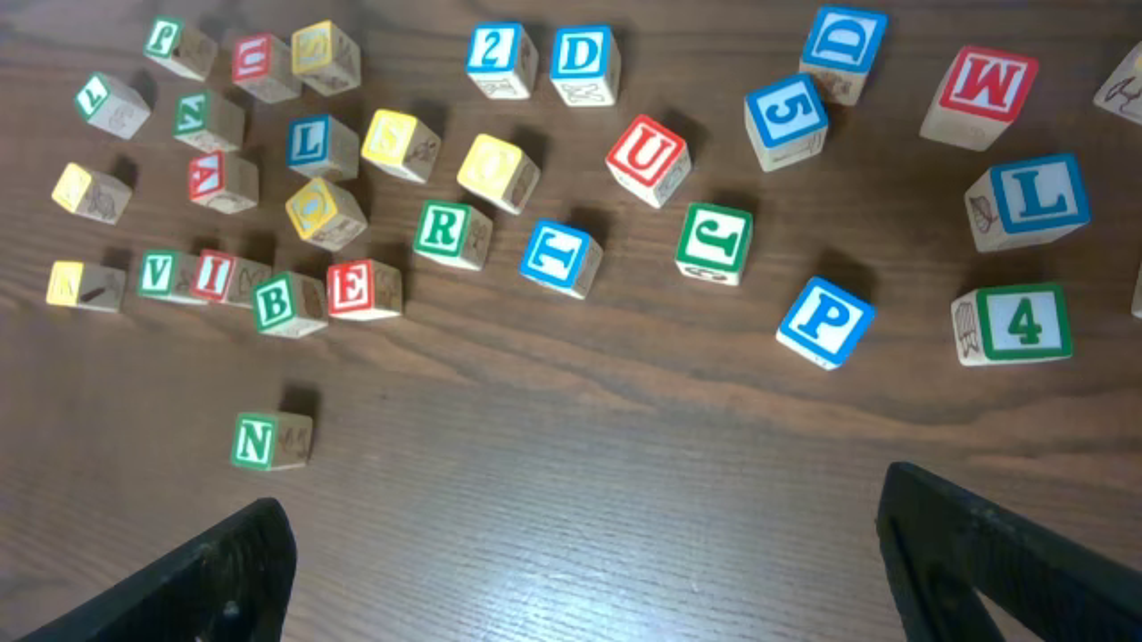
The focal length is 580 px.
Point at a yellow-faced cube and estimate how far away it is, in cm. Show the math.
Position in the image: (496, 177)
Edge pixels: (468, 157), (532, 189)
Span in the image = √((532 − 468)² + (189 − 157)²) = 72 px
True span ≈ 3.9 cm
Distance from the camera = focal length × true span / span in the image = 580 × 3.9 / 72 = 31.4 cm
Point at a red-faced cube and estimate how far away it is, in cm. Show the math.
Position in the image: (648, 159)
Edge pixels: (621, 137), (678, 182)
Span in the image = √((678 − 621)² + (182 − 137)²) = 73 px
True span ≈ 3.7 cm
Distance from the camera = focal length × true span / span in the image = 580 × 3.7 / 73 = 29.4 cm
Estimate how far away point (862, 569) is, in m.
0.259
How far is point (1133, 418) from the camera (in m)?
0.238
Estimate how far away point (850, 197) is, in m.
0.283
